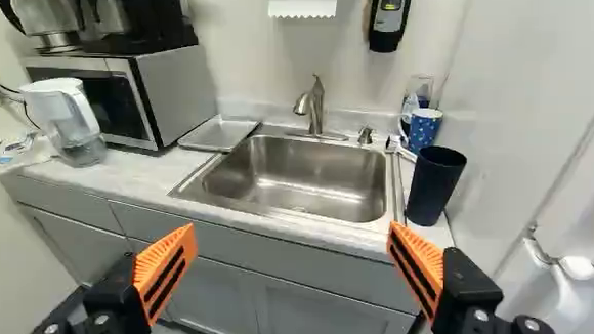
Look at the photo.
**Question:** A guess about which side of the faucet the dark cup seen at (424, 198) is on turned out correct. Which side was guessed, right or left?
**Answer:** right

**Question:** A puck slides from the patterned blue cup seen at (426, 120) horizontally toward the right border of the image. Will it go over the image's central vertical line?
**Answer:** no

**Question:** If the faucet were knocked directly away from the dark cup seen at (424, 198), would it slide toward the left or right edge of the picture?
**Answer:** left

